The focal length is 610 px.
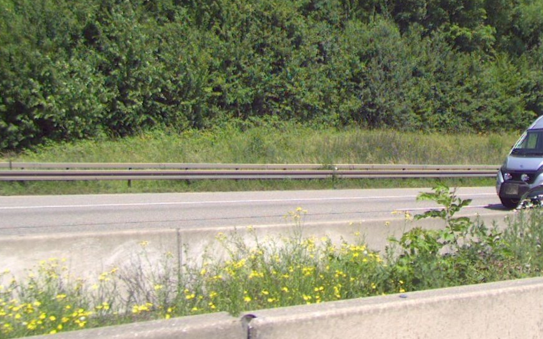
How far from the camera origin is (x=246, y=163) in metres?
22.4

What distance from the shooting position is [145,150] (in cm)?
2486

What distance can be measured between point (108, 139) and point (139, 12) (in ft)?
31.0

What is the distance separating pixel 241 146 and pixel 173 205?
42.4 feet

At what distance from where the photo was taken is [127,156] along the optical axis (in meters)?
24.0

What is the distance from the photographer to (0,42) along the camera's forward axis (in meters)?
23.9

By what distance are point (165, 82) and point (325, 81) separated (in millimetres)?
8672

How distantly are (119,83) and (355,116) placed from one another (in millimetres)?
12989

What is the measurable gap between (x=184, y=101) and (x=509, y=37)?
2729 centimetres

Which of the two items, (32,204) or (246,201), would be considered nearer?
(32,204)

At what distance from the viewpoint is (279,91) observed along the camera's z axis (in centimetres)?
3191

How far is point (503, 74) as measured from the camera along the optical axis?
137ft

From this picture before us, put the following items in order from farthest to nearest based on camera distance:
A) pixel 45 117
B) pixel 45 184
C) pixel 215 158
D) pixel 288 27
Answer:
pixel 288 27
pixel 45 117
pixel 215 158
pixel 45 184

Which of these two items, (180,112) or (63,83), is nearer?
(63,83)

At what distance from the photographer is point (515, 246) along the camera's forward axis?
4.01m

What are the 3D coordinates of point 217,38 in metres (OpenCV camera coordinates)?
(-2.61, -6.15, 29.94)

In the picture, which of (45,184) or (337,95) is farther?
(337,95)

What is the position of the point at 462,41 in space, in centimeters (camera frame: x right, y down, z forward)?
(1318, -843, 4149)

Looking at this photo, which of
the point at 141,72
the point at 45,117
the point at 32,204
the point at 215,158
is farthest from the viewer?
the point at 141,72

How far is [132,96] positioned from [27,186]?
10.1 metres

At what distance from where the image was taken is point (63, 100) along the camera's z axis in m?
25.6

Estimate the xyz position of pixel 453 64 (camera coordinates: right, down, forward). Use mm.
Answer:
(11708, -6500, 38816)

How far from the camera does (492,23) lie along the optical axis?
1810 inches
